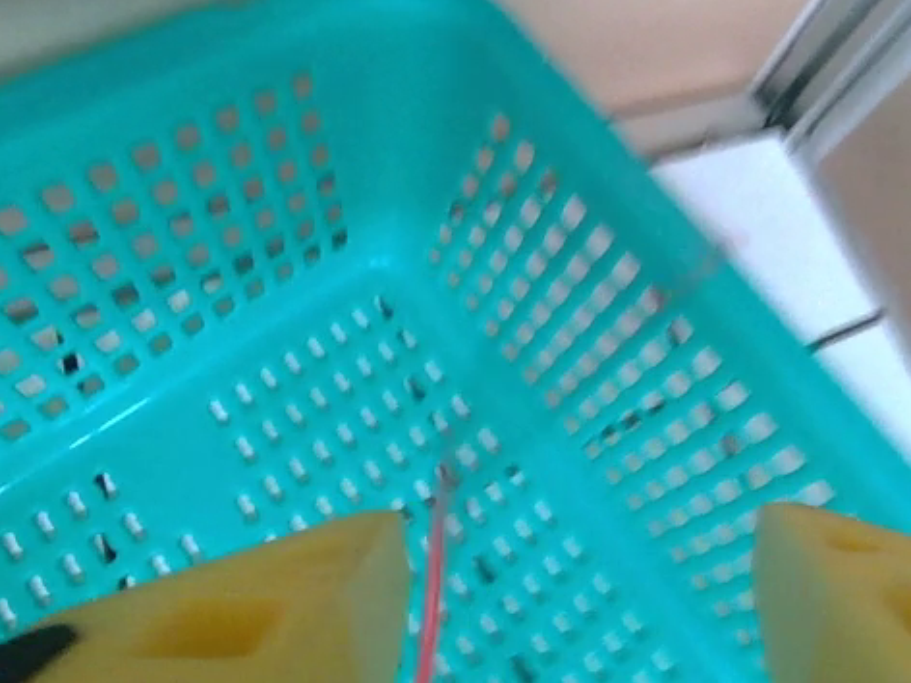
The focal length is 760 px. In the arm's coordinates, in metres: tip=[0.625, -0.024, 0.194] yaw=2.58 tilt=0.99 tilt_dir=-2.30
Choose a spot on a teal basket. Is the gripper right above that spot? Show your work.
Teal basket: at (303, 244)
Going straight down, the gripper lands at: (449, 633)
Gap right in the picture ≈ -0.056 m
Gap up in the picture ≈ 0.111 m
Picture right, in the arm's axes = (cos(yaw), sin(yaw)) = (cos(2.58), sin(2.58)) = (-0.846, 0.533)
Picture up, in the arm's axes = (-sin(yaw), cos(yaw)) = (-0.533, -0.846)
Move = gap right · picture right + gap up · picture up = -0.056 · (-0.846, 0.533) + 0.111 · (-0.533, -0.846) = (-0.012, -0.124) m
Goal = tip + move = (0.625, -0.024) + (-0.012, -0.124) = (0.613, -0.148) m
Distance to move = √((-0.012)² + (-0.124)²) = 0.125 m
Lined up (within 0.02 m)? 0.125 ≥ 0.02, so no
